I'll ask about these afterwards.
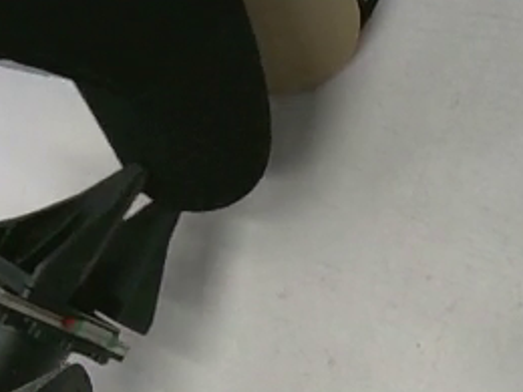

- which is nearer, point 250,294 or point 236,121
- Point 236,121.
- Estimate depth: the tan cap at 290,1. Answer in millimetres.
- 369 mm.
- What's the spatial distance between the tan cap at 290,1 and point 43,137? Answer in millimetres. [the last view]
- 318 mm.
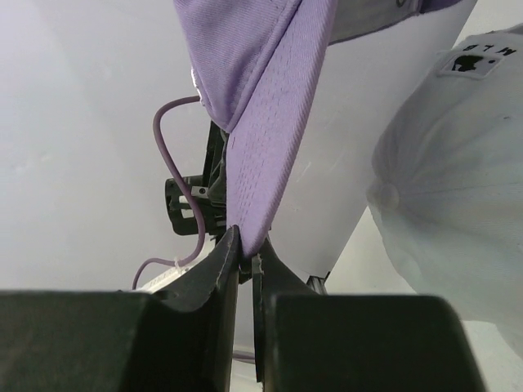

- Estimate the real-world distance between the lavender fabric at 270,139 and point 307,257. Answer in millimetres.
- 725 mm.
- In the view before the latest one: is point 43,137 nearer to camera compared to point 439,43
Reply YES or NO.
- NO.
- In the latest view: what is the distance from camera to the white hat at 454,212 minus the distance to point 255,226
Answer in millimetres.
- 37 mm.
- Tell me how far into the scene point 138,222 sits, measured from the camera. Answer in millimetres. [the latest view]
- 746 mm.
